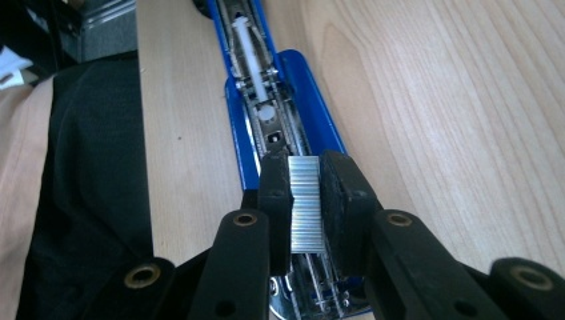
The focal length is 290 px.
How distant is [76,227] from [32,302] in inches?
2.35

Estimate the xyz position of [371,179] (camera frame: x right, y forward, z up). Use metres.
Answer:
(0.043, 0.140, -0.010)

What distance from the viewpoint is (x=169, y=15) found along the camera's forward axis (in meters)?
0.20

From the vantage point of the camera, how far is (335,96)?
0.15m

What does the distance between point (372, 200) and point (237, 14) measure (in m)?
0.12

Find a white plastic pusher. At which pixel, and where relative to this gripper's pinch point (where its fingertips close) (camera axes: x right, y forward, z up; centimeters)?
(249,56), offset (-2.4, 2.3, 5.5)

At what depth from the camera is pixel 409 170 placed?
13.7 cm

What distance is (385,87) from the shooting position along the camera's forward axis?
149 mm

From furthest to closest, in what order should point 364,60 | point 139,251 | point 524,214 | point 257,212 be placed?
1. point 139,251
2. point 364,60
3. point 524,214
4. point 257,212

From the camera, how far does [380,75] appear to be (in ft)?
0.49

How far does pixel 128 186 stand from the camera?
23.4 cm

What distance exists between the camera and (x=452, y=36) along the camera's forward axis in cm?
14.6

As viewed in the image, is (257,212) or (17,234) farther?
(17,234)

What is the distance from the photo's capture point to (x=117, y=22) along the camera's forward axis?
1.13 meters

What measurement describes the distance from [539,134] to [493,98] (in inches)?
0.94

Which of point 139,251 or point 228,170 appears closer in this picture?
point 228,170

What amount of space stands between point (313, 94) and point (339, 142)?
2.9 centimetres

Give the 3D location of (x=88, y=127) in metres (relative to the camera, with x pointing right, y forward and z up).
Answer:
(-0.155, 0.230, 0.026)
